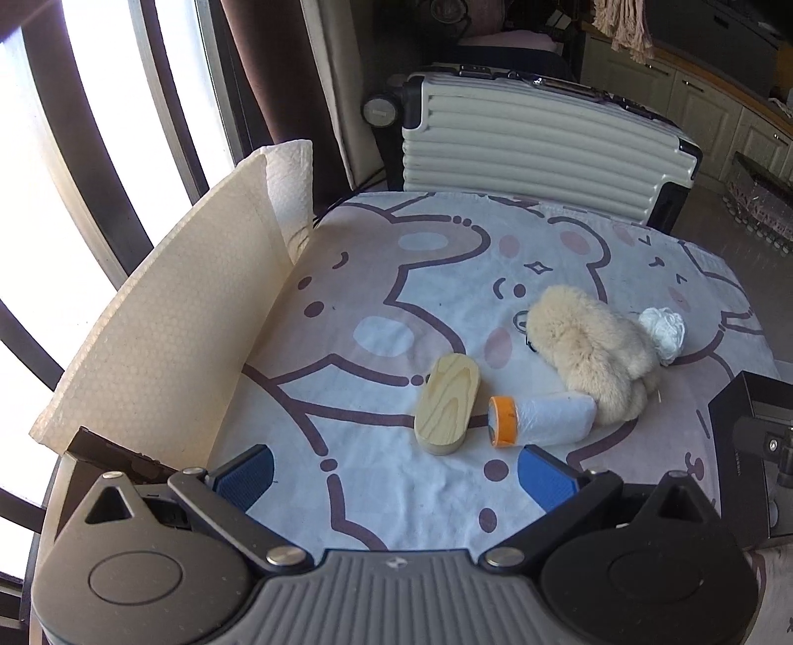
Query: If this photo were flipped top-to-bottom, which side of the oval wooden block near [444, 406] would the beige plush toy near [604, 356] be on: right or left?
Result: right
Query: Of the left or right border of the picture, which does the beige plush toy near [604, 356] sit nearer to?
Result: right
